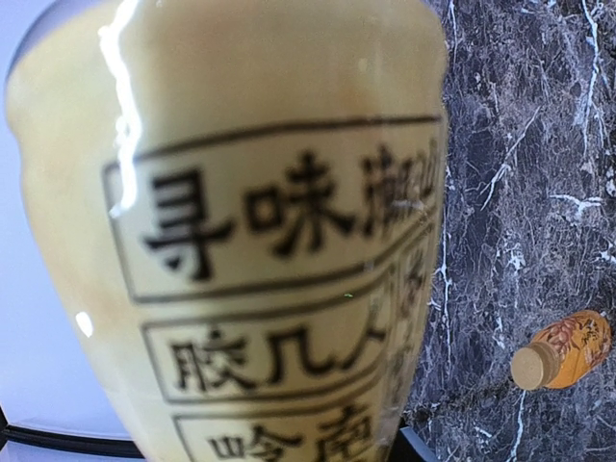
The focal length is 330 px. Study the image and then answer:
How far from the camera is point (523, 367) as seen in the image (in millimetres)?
217

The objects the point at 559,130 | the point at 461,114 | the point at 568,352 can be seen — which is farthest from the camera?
the point at 461,114

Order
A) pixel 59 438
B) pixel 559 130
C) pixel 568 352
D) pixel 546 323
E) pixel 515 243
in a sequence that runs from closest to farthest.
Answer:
pixel 568 352
pixel 559 130
pixel 546 323
pixel 515 243
pixel 59 438

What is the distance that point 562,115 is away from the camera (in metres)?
0.27

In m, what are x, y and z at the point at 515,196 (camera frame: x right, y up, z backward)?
(0.271, 0.044, -0.354)

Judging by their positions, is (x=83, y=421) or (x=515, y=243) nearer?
(x=515, y=243)

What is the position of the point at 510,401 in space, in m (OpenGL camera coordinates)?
(0.282, -0.227, -0.339)

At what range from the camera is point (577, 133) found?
251 millimetres

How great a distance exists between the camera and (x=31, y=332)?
1.562 ft

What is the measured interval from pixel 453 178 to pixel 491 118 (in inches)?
4.73

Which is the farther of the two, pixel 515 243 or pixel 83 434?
pixel 83 434

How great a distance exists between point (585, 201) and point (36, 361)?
0.91 meters

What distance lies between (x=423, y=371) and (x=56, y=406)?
76.6 centimetres

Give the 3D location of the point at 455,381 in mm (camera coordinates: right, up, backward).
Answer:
(255, -245, -463)

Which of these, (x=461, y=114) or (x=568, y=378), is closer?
(x=568, y=378)

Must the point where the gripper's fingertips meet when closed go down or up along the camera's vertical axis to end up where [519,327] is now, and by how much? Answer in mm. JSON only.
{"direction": "down", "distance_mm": 67}

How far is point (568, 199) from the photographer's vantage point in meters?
0.27

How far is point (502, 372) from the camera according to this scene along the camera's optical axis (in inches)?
14.30

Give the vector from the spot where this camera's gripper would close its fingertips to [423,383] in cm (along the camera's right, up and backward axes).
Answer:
(23.3, -23.3, -45.9)

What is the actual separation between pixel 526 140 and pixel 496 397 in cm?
34.8

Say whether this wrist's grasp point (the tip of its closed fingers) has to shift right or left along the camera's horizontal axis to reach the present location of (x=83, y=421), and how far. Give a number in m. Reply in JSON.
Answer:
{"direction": "left", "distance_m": 0.467}

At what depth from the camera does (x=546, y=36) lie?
262 millimetres

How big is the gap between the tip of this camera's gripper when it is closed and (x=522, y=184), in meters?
0.39

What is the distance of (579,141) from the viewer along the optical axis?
0.822ft

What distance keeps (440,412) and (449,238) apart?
1.022ft

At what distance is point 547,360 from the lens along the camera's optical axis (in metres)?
0.20

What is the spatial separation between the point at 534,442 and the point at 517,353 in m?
0.21
